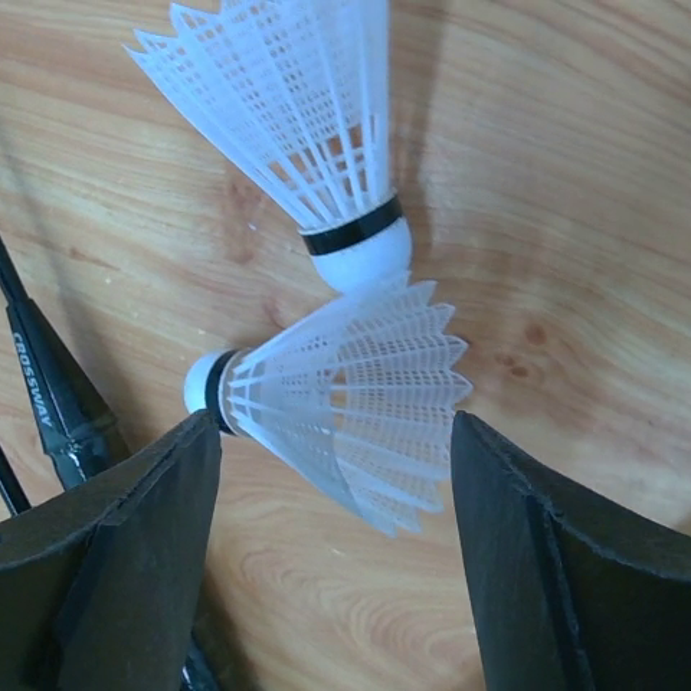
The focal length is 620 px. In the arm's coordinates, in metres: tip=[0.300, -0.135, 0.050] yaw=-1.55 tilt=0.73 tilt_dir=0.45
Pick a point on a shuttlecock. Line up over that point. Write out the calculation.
Shuttlecock: pixel (343, 395)
Going straight down, the gripper lands at: (350, 408)
Gap right in the image ~ -0.003 m
Gap up in the image ~ 0.003 m
Image right, in the arm's axes = (cos(yaw), sin(yaw)) = (cos(-1.55), sin(-1.55)) = (0.021, -1.000)
Image up, in the arm's axes = (-sin(yaw), cos(yaw)) = (1.000, 0.021)
Move = gap right * image right + gap up * image up = -0.003 * (0.021, -1.000) + 0.003 * (1.000, 0.021) = (0.003, 0.003) m
Goal = tip + move = (0.300, -0.135) + (0.003, 0.003) = (0.303, -0.132) m
Length of the move = sqrt(0.003**2 + 0.003**2) = 0.004 m
Lined up before the move (within 0.02 m)? 0.004 < 0.02, so yes
